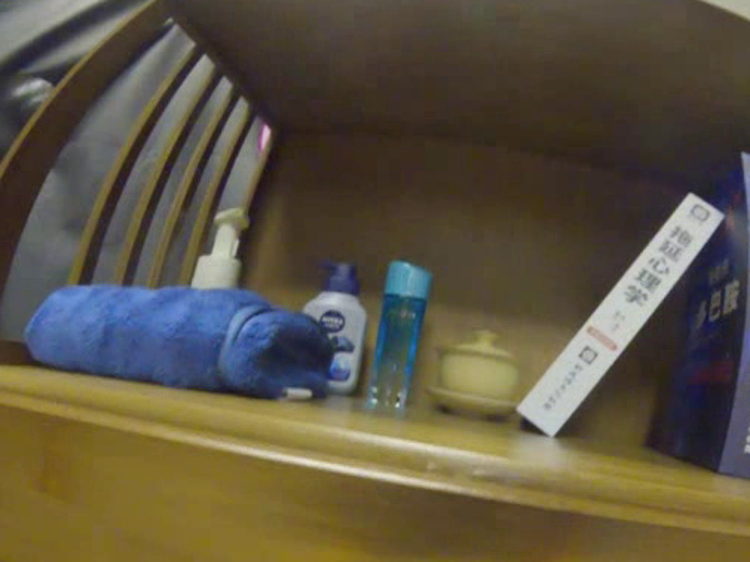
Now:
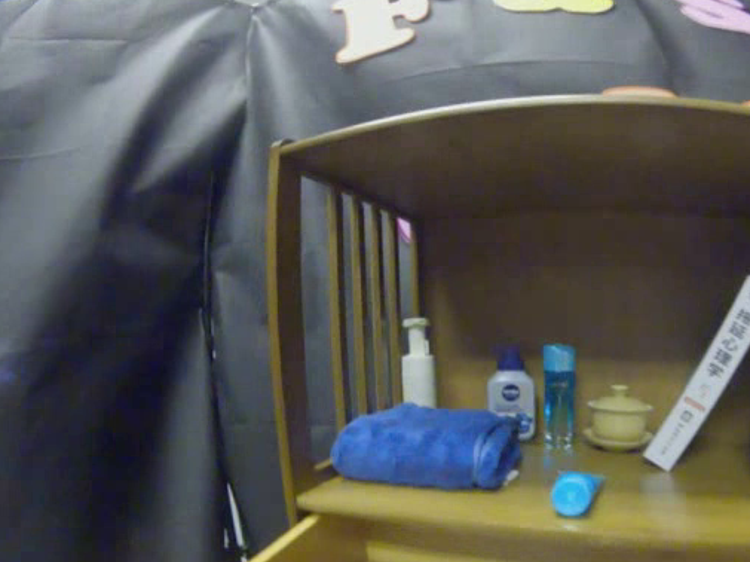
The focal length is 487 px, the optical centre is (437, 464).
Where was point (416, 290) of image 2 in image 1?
[248, 199]
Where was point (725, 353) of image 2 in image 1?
[651, 275]
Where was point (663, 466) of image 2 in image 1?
[544, 427]
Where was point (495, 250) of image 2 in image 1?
[360, 171]
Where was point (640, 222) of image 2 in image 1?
[546, 167]
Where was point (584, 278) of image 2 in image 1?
[460, 213]
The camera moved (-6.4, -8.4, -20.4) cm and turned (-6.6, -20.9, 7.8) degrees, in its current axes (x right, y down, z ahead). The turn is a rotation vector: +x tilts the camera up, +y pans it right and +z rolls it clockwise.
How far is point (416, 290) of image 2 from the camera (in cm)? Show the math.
In image 1: (248, 199)
Lens distortion: too large to triangulate
Depth ≈ 66.1 cm
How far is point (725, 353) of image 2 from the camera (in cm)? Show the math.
In image 1: (651, 275)
Lens distortion: too large to triangulate
Depth ≈ 41.5 cm
